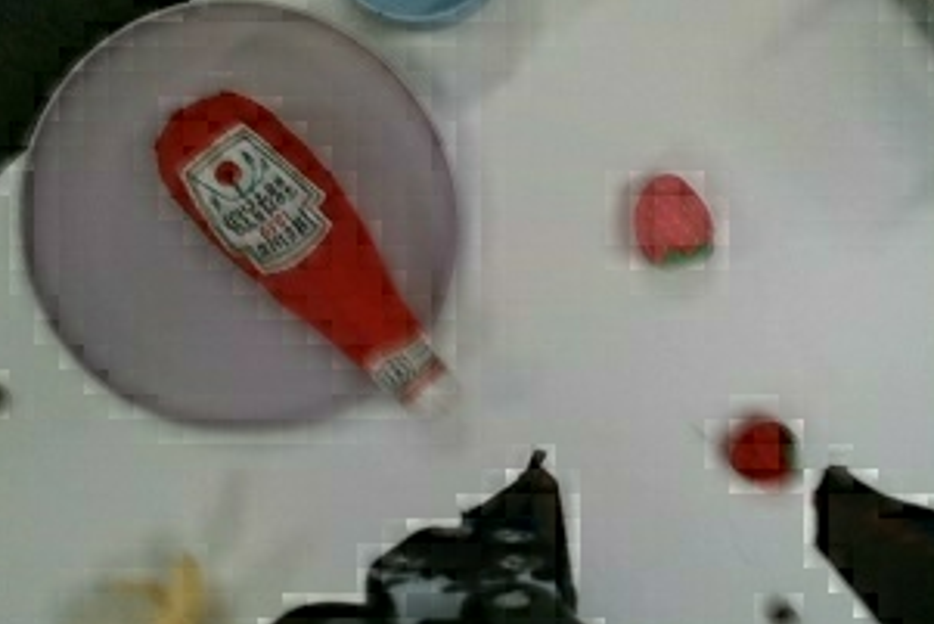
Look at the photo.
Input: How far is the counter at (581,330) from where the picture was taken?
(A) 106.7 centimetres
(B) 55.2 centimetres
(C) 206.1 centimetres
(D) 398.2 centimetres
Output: (B)
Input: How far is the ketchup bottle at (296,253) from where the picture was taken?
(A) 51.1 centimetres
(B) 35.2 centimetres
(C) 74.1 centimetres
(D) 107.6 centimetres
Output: (A)
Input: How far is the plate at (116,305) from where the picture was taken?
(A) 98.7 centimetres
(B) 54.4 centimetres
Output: (B)
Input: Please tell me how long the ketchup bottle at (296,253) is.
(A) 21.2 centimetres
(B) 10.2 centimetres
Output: (A)
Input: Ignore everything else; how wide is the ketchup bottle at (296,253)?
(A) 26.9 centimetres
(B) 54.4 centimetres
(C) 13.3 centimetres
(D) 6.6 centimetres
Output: (D)
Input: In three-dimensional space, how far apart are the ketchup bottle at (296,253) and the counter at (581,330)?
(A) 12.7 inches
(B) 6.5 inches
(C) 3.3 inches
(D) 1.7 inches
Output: (B)
